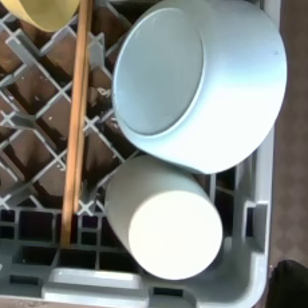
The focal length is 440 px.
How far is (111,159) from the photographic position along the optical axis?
358 mm

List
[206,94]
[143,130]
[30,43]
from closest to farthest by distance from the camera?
[206,94], [143,130], [30,43]

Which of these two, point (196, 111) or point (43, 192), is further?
point (43, 192)

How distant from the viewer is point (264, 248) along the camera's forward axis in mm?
278

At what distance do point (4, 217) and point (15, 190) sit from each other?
28 millimetres

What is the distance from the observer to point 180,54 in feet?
0.847

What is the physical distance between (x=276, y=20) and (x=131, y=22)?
0.411 feet

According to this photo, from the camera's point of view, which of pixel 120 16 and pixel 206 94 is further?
pixel 120 16

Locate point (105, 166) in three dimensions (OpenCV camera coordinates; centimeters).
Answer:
(-4.1, 1.0, 35.9)

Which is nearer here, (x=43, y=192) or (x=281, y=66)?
(x=281, y=66)

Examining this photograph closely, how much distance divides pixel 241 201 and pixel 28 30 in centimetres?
21.0

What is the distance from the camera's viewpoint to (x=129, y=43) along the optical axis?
29.4 cm

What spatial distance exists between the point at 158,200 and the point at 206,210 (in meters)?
0.030

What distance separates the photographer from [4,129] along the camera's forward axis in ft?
1.141

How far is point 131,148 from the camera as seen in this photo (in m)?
0.358

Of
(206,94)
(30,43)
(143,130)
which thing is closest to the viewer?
(206,94)

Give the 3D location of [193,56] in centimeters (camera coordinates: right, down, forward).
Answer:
(2.1, -5.5, 25.0)

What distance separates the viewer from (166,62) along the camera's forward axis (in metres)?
0.267

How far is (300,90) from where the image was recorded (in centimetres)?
37.6

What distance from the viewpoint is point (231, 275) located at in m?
0.296

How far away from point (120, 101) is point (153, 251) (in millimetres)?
101

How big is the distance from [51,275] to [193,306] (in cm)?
9.4

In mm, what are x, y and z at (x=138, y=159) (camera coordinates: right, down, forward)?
(-13, 4, 330)
